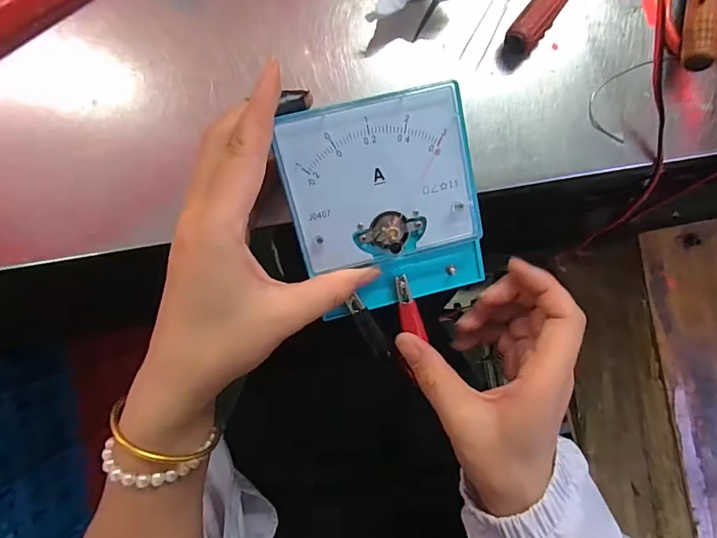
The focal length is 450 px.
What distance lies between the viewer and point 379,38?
27.9cm

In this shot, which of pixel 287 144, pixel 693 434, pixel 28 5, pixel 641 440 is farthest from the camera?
pixel 641 440

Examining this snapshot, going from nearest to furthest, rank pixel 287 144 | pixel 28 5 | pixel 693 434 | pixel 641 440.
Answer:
1. pixel 287 144
2. pixel 28 5
3. pixel 693 434
4. pixel 641 440

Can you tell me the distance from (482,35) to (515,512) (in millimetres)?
286

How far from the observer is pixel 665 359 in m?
0.394

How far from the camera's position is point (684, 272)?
1.295 feet

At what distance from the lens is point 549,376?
0.763 feet

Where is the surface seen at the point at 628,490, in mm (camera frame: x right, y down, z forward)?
(303, 246, 486)

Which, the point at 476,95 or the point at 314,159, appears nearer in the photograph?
the point at 314,159

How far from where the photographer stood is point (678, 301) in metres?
0.395

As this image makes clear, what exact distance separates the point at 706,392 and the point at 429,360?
32.4cm

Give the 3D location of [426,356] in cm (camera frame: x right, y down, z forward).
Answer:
(3.9, 4.8, 24.7)

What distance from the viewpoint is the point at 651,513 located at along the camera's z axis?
45.3cm

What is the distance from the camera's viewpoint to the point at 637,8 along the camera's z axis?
0.283 metres

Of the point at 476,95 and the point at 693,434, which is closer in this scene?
the point at 476,95

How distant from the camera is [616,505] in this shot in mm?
523

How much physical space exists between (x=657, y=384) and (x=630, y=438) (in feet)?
0.309

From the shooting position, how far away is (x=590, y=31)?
0.929ft

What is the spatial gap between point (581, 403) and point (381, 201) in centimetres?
47.4

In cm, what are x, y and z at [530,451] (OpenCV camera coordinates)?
(9.4, 9.8, 23.9)

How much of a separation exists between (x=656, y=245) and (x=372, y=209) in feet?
0.988

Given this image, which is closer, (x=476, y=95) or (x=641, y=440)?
(x=476, y=95)

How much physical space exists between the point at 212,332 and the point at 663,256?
0.392 metres
